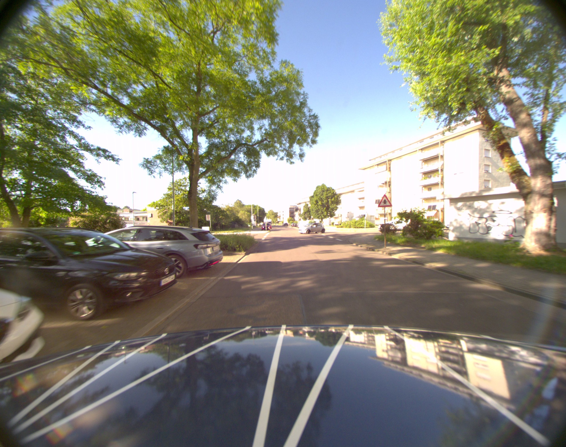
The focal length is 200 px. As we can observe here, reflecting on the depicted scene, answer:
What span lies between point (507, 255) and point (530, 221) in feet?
4.55

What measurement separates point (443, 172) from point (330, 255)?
44565 millimetres

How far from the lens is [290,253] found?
35.5ft

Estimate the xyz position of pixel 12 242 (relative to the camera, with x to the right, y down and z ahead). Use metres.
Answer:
(-4.61, 0.29, 3.38)

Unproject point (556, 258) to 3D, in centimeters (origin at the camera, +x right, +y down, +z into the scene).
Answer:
(869, 106, 635)

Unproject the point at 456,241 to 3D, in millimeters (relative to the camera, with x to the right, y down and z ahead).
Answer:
(9643, 875, 11145)

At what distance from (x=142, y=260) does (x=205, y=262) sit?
173 centimetres

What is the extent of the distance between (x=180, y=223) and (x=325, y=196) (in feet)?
110

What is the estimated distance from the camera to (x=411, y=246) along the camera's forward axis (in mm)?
12004

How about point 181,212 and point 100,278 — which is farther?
point 181,212

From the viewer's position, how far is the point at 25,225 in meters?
11.7

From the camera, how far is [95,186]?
13.7m

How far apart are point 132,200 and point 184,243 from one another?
21.9 metres

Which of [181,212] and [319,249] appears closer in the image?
[319,249]

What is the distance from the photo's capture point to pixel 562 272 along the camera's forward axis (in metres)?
5.08

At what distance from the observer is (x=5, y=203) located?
34.2 ft

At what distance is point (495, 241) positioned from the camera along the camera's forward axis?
9661mm

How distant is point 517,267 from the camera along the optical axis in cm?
601

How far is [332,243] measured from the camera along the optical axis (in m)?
15.0

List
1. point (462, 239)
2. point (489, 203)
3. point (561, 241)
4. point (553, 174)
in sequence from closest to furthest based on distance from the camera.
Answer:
point (553, 174)
point (561, 241)
point (489, 203)
point (462, 239)

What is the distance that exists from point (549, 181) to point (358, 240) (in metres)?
10.6

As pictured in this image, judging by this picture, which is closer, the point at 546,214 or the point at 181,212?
the point at 546,214

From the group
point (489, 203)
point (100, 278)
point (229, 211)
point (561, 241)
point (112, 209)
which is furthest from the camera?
point (229, 211)
